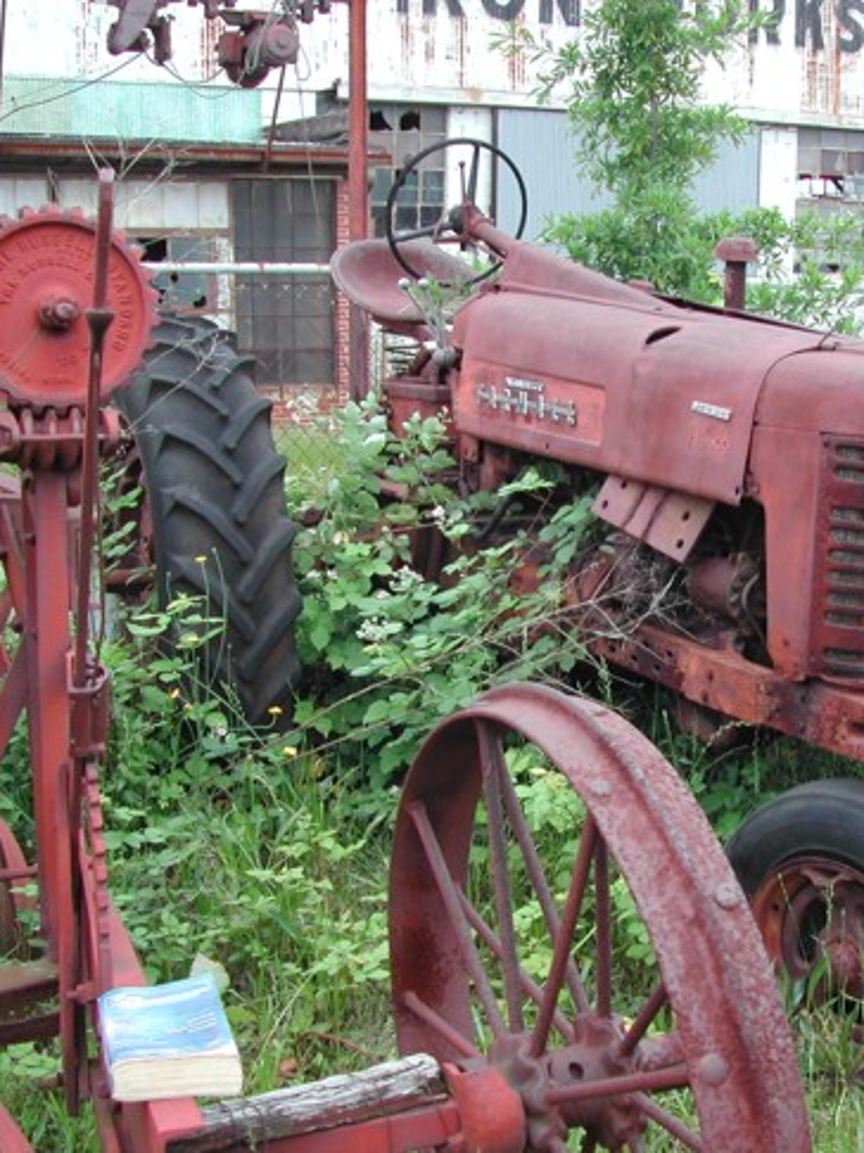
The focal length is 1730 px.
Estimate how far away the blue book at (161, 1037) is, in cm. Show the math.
Edge pixels: (99, 1037), (234, 1038)
True size ~ 17.0 cm
Apparent size = sqrt((234 - 99)**2 + (1038 - 1037)**2) = 135 px
Depth = focal length * true size / apparent size = 1730 * 17.0 / 135 = 217.9 cm
